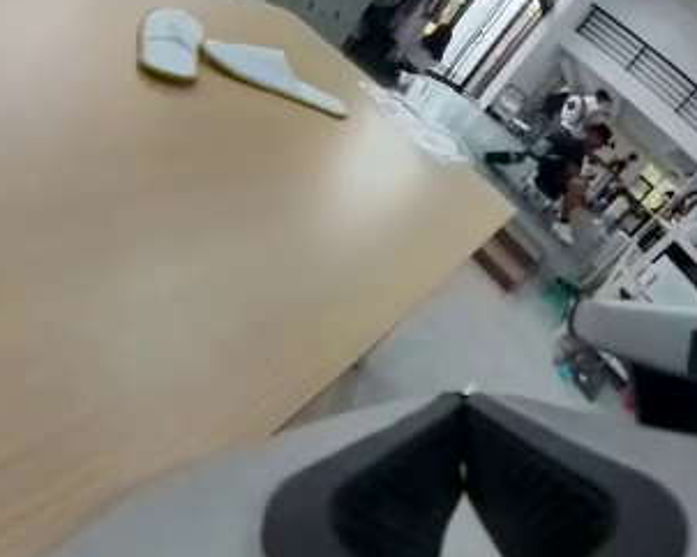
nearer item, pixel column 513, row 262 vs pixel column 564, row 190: pixel column 513, row 262
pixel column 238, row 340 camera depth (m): 0.23
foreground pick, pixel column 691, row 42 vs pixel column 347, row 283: pixel column 347, row 283
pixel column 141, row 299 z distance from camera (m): 0.21
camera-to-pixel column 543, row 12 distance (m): 4.72
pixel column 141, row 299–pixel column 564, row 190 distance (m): 3.39
